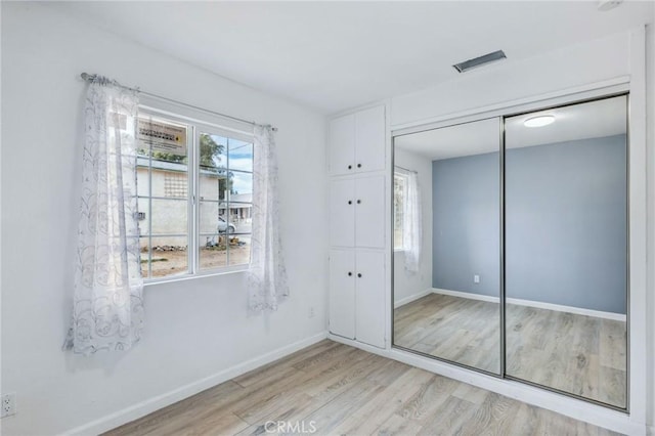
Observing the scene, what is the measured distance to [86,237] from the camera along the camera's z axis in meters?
1.84

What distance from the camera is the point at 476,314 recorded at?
108 inches

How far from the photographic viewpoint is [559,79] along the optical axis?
2.21 m

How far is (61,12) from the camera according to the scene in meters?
1.82

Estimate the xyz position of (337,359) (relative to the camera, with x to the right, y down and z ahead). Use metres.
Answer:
(0.10, 1.41, 3.04)

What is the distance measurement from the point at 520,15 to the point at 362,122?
5.53ft

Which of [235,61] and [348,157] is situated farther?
[348,157]

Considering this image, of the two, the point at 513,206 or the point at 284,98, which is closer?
the point at 513,206

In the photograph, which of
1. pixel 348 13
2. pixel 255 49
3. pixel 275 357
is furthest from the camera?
pixel 275 357

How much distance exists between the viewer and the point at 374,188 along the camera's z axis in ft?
10.6

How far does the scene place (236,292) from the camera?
2719mm

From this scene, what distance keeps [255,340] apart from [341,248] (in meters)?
1.33

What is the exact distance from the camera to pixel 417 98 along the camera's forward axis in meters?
2.94

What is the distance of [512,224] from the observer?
8.25 ft

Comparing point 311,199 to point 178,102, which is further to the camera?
point 311,199

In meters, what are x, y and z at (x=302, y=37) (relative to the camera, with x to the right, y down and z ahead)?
(-0.17, -1.22, 2.06)

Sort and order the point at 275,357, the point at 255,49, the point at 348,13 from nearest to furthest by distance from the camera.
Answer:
the point at 348,13, the point at 255,49, the point at 275,357

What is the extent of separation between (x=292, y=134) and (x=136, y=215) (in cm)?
172

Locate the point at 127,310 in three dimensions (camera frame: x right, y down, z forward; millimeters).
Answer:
(-1287, 596, 1961)

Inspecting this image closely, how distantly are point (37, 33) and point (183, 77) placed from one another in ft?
2.75

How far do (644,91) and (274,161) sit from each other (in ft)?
8.91

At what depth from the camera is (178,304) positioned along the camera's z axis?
2.34 m

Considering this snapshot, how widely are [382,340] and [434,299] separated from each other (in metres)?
0.69
